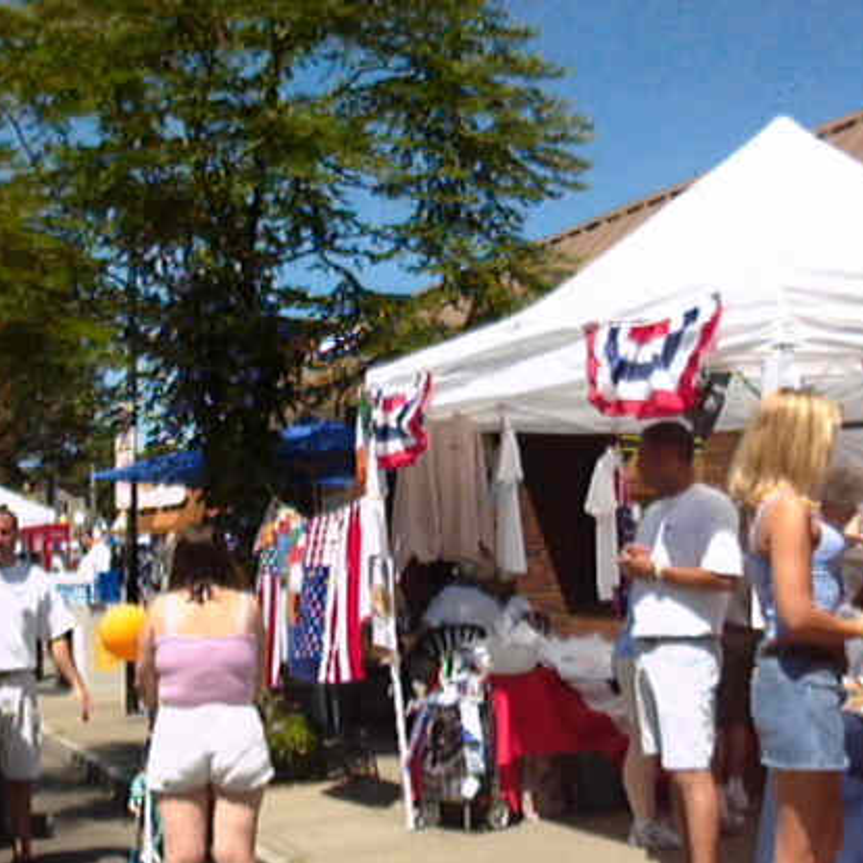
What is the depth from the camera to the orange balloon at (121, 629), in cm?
554.7
